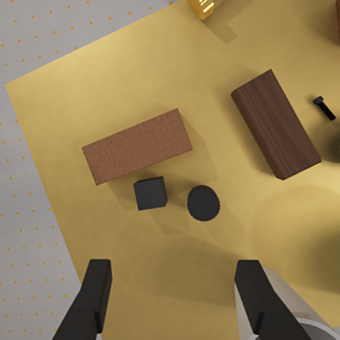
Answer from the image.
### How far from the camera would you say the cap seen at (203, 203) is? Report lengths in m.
roughly 0.214 metres

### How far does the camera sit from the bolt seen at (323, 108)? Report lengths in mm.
roughly 220 millimetres

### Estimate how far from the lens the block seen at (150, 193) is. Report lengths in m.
roughly 0.219 metres

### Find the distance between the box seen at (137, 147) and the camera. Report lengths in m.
roughly 0.215 metres

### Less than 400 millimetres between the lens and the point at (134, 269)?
yes

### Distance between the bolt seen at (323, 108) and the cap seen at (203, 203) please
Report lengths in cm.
roughly 13.0 centimetres

